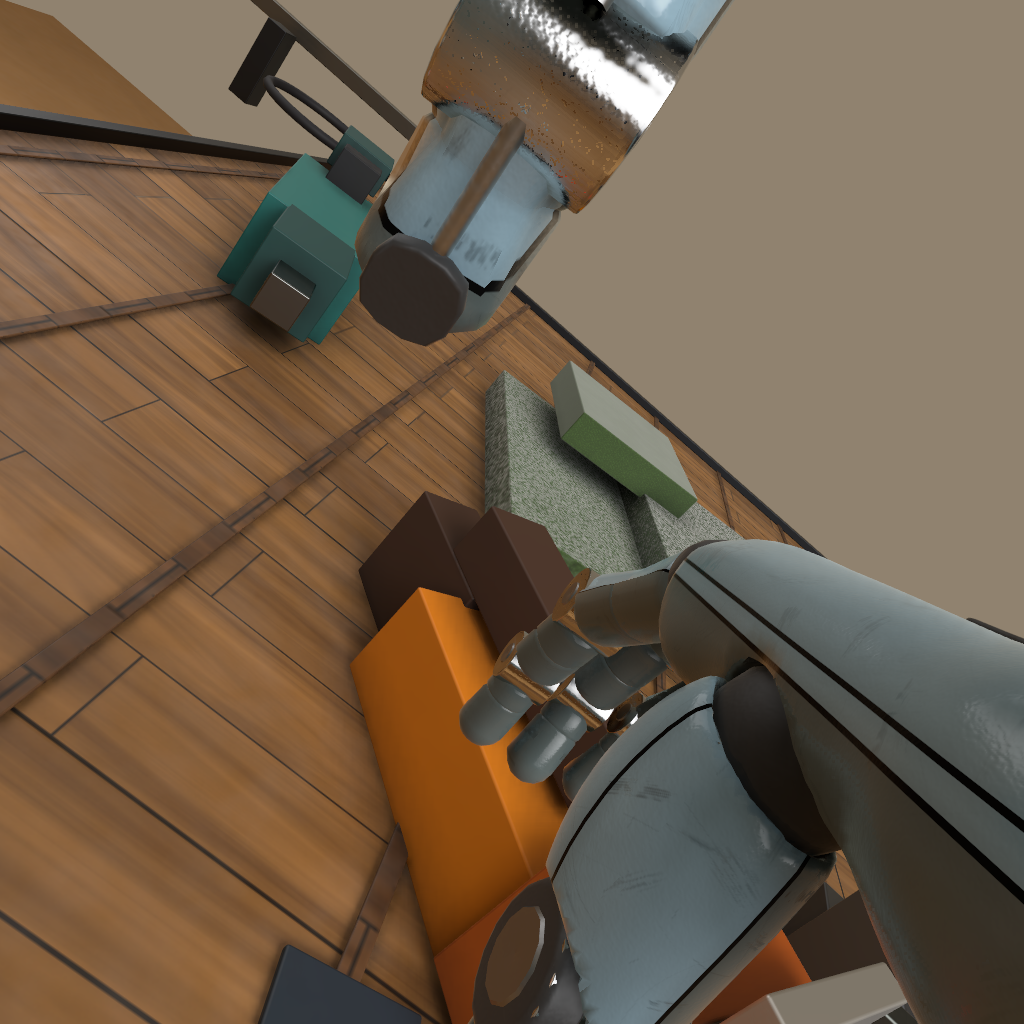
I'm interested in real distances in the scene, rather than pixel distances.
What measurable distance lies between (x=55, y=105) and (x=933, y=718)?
11.898ft

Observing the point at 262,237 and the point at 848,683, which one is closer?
the point at 848,683

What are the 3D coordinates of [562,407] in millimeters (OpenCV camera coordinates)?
(74, -153, 1170)

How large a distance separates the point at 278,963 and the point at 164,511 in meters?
0.324

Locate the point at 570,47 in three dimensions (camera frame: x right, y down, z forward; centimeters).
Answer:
(0.5, -3.9, 6.6)

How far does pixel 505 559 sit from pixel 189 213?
74.3cm

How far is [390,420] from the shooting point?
3.191ft

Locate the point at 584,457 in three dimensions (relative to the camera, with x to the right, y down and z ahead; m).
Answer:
(0.111, -0.084, 1.227)

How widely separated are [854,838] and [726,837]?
0.022 meters

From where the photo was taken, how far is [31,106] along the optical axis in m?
2.764

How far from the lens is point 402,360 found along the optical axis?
1.156 meters

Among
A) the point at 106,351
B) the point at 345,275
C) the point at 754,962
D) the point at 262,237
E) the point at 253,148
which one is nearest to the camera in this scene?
the point at 754,962

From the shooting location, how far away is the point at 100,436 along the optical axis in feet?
1.960

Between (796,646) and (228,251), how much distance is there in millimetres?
1061

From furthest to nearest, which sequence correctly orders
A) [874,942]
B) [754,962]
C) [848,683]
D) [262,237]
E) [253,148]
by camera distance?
[253,148] → [262,237] → [874,942] → [754,962] → [848,683]

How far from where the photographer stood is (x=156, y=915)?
0.376 m

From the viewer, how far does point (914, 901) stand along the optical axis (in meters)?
0.065

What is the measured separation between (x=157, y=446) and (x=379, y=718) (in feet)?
0.930

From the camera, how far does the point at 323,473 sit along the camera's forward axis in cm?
77.5

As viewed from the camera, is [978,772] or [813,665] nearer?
[978,772]

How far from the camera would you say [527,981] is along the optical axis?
107 millimetres

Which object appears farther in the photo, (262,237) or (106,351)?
(262,237)

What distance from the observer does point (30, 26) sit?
10.945 ft
